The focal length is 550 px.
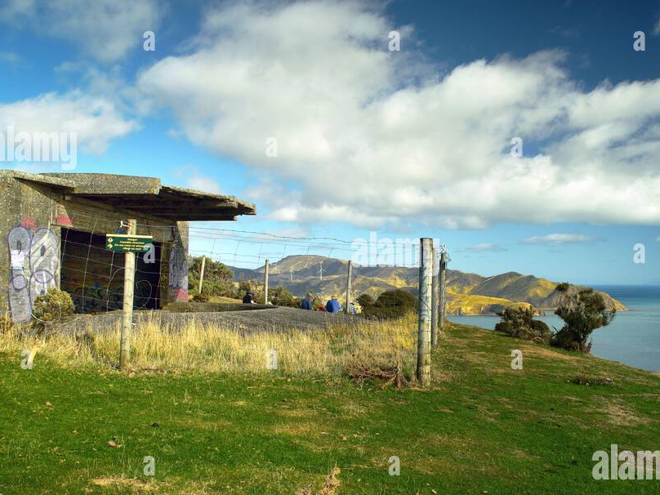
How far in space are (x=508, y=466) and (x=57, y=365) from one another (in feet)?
26.7

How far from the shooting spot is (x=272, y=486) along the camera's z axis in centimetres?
544

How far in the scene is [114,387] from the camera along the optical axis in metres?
9.34

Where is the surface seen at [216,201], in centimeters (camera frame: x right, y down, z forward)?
(-428, -170, 2199)

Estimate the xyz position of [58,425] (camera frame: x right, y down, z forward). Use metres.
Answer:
(-3.30, 2.22, 7.02)

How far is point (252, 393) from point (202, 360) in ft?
7.93

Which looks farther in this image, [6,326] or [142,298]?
[142,298]

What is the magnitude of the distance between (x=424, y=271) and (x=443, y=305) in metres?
9.13

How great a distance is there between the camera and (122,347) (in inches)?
425

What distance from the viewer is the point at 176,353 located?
1213 centimetres

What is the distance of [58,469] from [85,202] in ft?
55.2

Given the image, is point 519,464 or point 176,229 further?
point 176,229

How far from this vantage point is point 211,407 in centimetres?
855

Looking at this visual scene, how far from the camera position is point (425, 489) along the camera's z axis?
5.63m

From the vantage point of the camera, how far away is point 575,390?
11.2m

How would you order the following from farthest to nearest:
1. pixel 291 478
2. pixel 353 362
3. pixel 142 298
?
pixel 142 298 → pixel 353 362 → pixel 291 478

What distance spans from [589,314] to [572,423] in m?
14.5

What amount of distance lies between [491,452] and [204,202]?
1759 cm

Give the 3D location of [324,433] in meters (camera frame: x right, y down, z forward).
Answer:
(-0.06, 2.63, 7.61)

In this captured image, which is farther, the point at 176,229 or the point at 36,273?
the point at 176,229

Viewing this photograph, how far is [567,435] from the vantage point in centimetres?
791

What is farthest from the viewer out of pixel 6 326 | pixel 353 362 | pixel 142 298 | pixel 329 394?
pixel 142 298

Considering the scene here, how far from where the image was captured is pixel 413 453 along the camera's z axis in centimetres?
691
